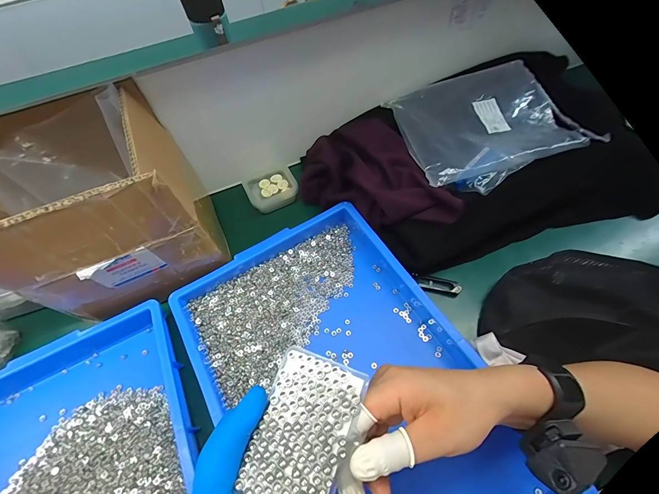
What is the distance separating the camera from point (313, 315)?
1.416ft

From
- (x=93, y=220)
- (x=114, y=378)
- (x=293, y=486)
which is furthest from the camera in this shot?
(x=114, y=378)

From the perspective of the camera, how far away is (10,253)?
0.973 ft

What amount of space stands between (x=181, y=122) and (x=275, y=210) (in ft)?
0.66

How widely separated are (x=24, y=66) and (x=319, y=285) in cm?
193.2

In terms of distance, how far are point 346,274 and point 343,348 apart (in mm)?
106

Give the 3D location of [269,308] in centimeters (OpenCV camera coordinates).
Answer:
(-8.3, 8.6, 43.5)

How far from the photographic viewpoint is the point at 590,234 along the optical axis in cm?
48.2

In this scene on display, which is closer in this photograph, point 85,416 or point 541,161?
point 85,416

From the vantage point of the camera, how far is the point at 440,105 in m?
0.52

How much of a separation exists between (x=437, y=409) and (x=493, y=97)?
0.52 metres

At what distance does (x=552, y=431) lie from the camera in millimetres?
240

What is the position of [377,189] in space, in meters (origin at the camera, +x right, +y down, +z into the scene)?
(0.065, -0.079, 0.428)

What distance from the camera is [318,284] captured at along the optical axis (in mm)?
455

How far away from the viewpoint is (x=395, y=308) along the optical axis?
16.82 inches

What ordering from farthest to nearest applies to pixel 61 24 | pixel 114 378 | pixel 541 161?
1. pixel 61 24
2. pixel 541 161
3. pixel 114 378

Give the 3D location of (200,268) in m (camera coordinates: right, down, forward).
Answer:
(-0.179, 0.030, 0.432)

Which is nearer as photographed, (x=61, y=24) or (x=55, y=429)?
(x=55, y=429)

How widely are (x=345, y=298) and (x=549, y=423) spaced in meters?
0.26

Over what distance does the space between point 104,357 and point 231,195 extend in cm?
29.6

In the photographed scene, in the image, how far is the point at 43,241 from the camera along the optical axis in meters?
0.30

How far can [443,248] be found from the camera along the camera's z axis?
1.462 feet

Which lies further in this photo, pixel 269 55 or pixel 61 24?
pixel 61 24
